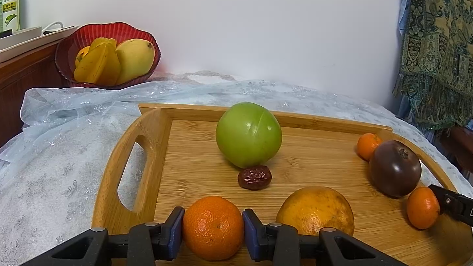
> If the gripper fingers can only open to 10 cm, is the green fruit at (248, 134) too wide to fit between them? (yes/no)
No.
> Which direction, right or left, would a robot push the small mandarin to get it to the wooden tray at (112, 174)?
Left.
> Which 3D move takes the red bowl at (66, 47) to the green fruit at (248, 134), stated as camera left/right, up/down and forward/back distances?
Right: 33.4 cm, down: 20.5 cm, back: 19.8 cm.
> Compared with the green fruit at (248, 134), is the dark purple fruit at (395, 168) further right or left in the photo?
Right.
> If the robot picked up the wooden tray at (112, 174) and set it down at the red bowl at (66, 47), would the object move farther from the camera or closer to the camera?
Farther.
> Would you say the dark purple fruit at (395, 168) is farther from the viewer than the red bowl at (66, 47), or closer to the viewer?
Closer.
> Does sliding the red bowl at (66, 47) across to the small mandarin bring it closer to the camera or take it farther from the camera?
Closer.
